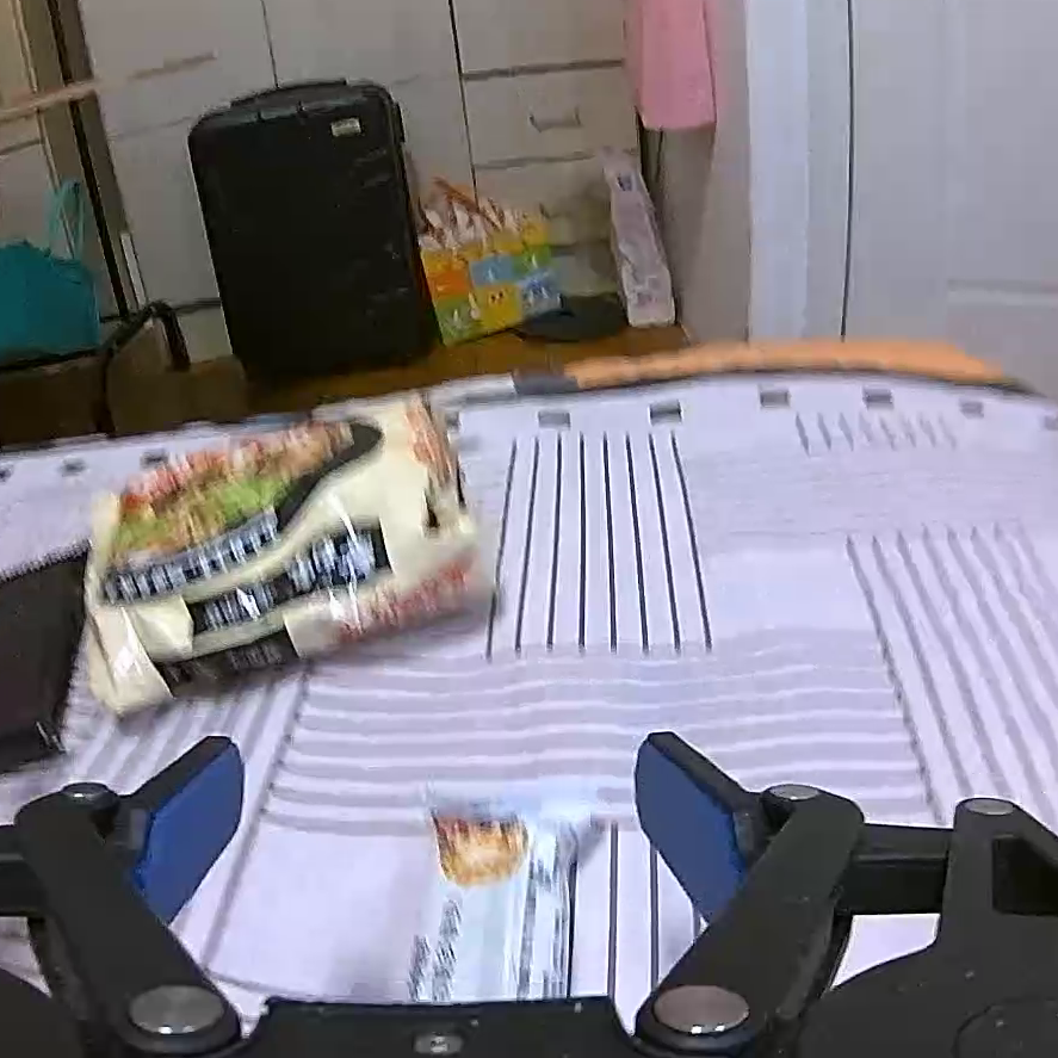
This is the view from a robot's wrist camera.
Where in the image can you see the black suitcase? Don't guess: give "unknown" if it isn't shown.
314,227
Give a pixel on the small white snack packet, and its distance along the optical axis in inches. Don't guess: give "unknown" if it isn't shown.
499,901, 8.3 inches
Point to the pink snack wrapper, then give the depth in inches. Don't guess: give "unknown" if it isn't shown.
unknown
